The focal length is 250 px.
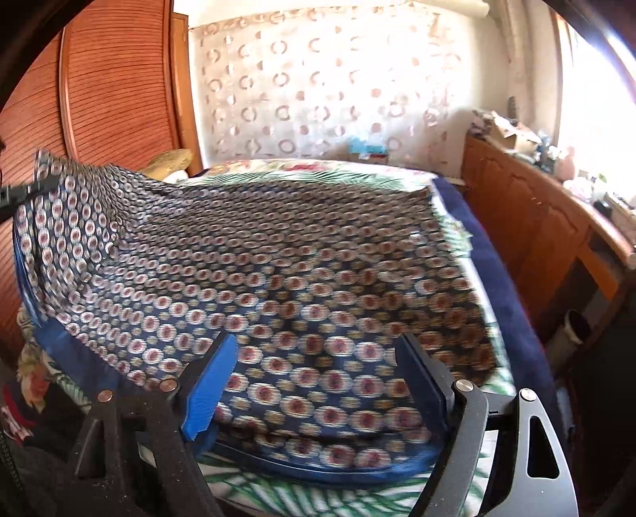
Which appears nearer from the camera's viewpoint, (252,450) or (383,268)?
(252,450)

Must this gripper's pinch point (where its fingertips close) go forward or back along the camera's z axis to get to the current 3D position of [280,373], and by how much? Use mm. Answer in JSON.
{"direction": "forward", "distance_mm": 39}

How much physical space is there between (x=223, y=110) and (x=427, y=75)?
170.8cm

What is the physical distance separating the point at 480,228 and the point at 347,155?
1370mm

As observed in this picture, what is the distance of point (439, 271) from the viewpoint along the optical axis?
20.9 cm

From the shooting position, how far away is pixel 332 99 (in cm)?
159.3

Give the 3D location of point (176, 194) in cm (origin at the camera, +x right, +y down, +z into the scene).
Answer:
(-27.8, -15.1, 41.8)

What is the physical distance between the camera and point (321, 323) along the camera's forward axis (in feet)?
0.65

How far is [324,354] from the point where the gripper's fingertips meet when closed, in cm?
5.5

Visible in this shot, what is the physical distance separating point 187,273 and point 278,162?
4.283 ft

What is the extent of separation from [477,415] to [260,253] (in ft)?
0.84

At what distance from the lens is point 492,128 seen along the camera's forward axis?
3.768 ft

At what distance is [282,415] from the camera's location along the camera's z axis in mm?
144

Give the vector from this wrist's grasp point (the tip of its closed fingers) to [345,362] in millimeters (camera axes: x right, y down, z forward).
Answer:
(19, 30, 43)

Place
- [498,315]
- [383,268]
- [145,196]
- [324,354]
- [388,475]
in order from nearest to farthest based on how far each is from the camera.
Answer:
1. [388,475]
2. [324,354]
3. [383,268]
4. [145,196]
5. [498,315]

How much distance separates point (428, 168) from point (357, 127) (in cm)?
66.9

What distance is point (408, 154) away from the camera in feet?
5.75

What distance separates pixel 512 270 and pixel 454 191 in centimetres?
56.5

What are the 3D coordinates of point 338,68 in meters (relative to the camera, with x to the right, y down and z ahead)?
(0.160, -1.529, 1.412)

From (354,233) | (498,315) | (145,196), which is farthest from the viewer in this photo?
(498,315)

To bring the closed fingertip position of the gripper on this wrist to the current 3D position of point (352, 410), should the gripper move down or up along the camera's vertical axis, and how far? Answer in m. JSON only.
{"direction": "down", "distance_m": 0.055}

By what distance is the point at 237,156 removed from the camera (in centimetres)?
202.0

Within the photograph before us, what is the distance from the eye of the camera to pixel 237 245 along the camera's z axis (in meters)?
0.29

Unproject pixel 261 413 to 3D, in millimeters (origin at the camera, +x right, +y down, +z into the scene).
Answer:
(-38, 96, 145)

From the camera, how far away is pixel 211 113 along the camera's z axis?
175.7 centimetres

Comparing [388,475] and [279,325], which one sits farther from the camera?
[279,325]

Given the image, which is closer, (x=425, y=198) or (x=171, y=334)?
(x=171, y=334)
